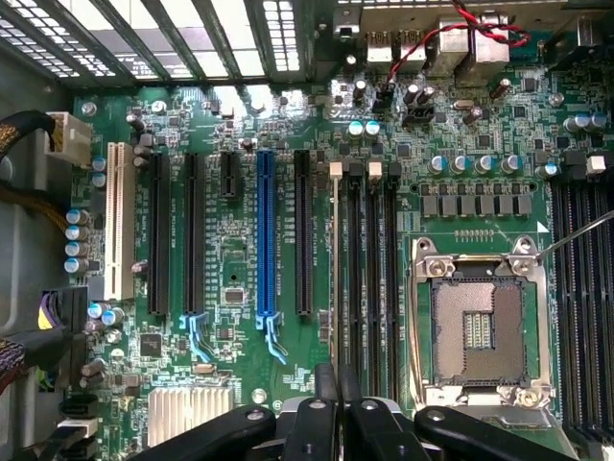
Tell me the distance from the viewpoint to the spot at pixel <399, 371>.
About 207 millimeters
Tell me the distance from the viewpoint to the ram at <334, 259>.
About 210 millimeters
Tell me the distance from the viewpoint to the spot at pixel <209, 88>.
About 222 millimeters
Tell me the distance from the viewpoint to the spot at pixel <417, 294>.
About 209 millimeters
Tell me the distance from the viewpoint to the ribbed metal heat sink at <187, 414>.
About 203 millimeters
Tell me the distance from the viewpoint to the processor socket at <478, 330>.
About 207 millimeters
